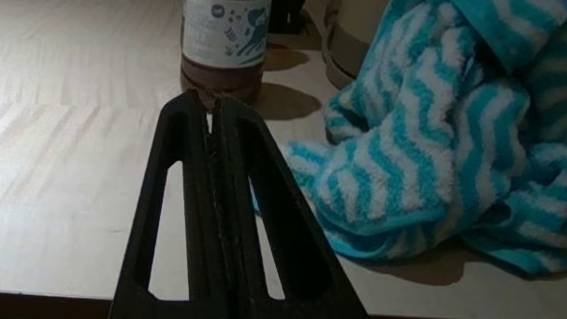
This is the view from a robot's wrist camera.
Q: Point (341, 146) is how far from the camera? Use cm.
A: approx. 38.1 cm
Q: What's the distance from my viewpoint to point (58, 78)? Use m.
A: approx. 0.488 m
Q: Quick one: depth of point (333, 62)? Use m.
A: approx. 0.553 m
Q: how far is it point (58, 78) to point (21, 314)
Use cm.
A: approx. 25.7 cm
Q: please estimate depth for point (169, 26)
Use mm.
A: approx. 623 mm
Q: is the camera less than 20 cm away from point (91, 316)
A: no
